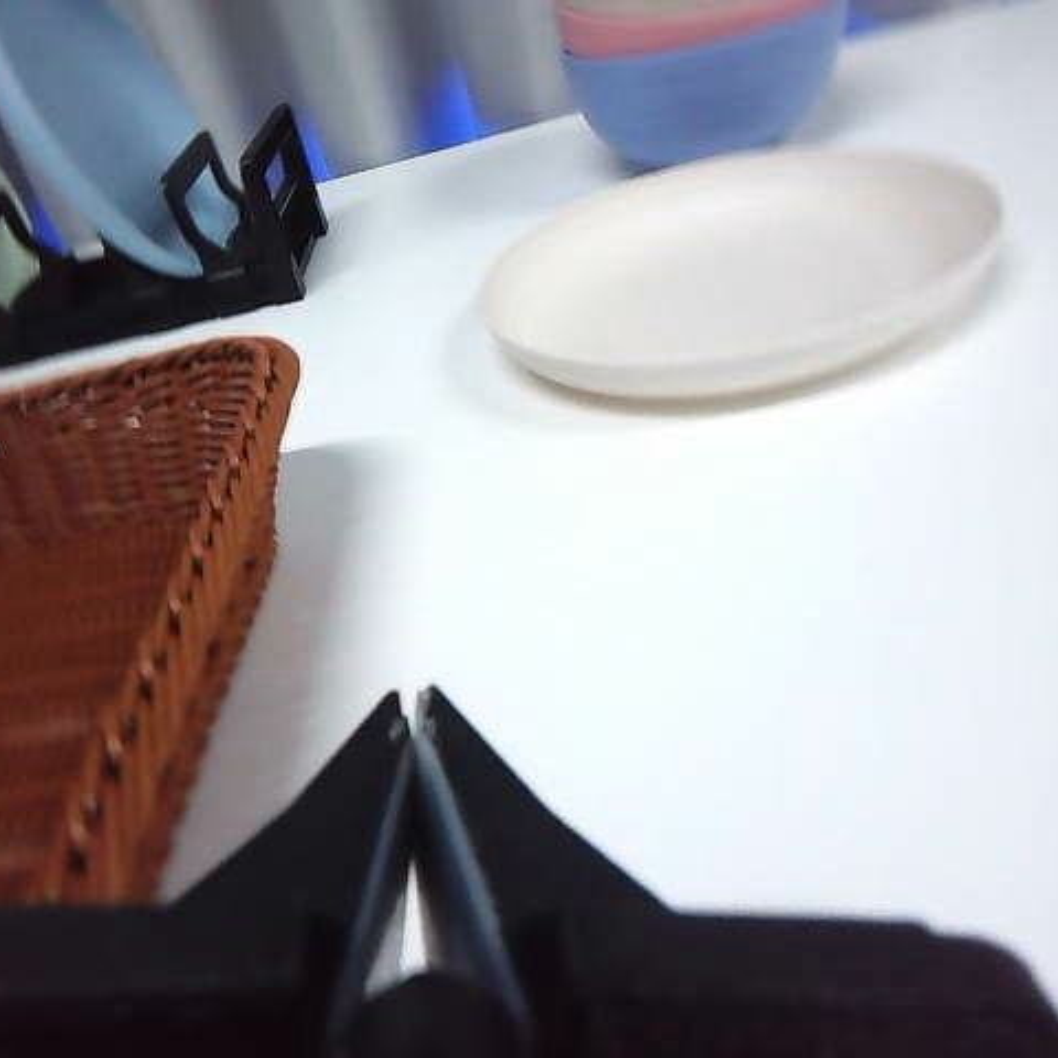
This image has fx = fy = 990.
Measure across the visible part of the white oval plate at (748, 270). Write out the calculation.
Physical size ≈ 19.3 cm
Edges: (483, 312), (1001, 240)
Size in pixels = √((1001 − 483)² + (312 − 240)²) = 523 px
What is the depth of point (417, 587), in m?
0.327
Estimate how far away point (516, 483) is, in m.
0.360
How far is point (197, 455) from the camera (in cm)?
37.8
